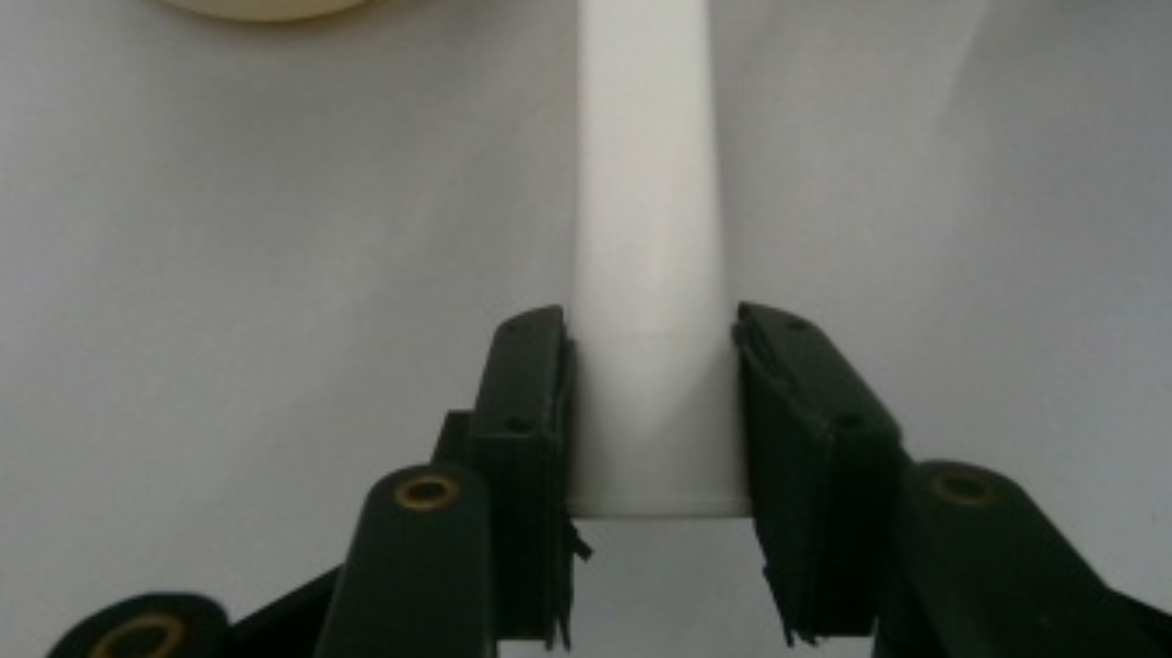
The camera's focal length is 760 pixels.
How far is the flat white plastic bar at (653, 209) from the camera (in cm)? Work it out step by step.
Physical size ≈ 1.6 cm
Edges: (580, 211), (720, 208)
Size in the image = sqrt((720 - 580)^2 + (211 - 208)^2) = 140 px
Distance = focal length * physical size / size in the image = 760 * 1.6 / 140 = 8.7 cm
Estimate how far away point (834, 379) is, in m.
0.07
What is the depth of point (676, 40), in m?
0.09
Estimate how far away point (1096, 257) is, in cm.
16.3
